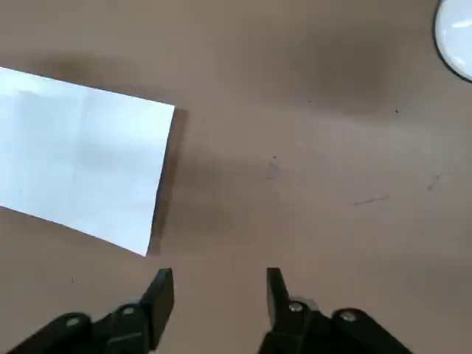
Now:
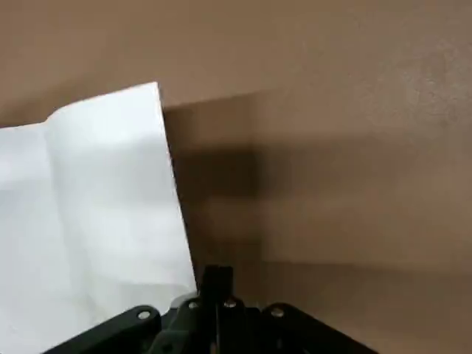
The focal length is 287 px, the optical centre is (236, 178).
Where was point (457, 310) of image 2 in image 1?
[233, 207]
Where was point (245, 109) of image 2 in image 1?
[184, 118]
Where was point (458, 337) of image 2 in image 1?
[231, 216]
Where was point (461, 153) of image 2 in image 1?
[247, 155]
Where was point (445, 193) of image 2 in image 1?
[239, 167]
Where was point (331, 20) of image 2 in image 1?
[222, 99]
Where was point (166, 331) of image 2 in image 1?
on the gripper
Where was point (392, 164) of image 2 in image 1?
[227, 153]
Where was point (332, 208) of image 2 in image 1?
[205, 163]
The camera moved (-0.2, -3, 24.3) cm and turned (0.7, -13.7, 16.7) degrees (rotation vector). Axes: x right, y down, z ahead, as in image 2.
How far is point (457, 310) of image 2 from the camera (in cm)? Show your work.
Same point in image 1: (233, 207)
Lens distortion: small
Corrected for the turn = (233, 207) rotated by (-0.7, 13.7, -16.7) degrees = (311, 201)
Disparity in x = 311 − 457 = -146 px
Pixels from centre = 311 − 236 = 75 px
Depth = (focal length × move right − pixels from centre × move ahead) ÷ disparity = (287 × (-0.2) − 75 × 24.3) ÷ (-146) = (-57.4 − 1822.5) ÷ (-146) = -1879.9 ÷ (-146) = 12.9 cm
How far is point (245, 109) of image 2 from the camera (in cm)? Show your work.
Same point in image 1: (184, 118)
Lens distortion: small
Corrected for the turn = (184, 118) rotated by (-0.7, 13.7, -16.7) degrees = (238, 130)
Disparity in y = 130 − 109 = 21 px
Pixels from centre = 130 − 178 = -48 px
Depth = (focal length × move down − pixels from centre × move ahead) ÷ disparity = (287 × (-3) − (-48) × 24.3) ÷ 21 = (-861 − (-1166.4)) ÷ 21 = 305.4 ÷ 21 = 14.5 cm
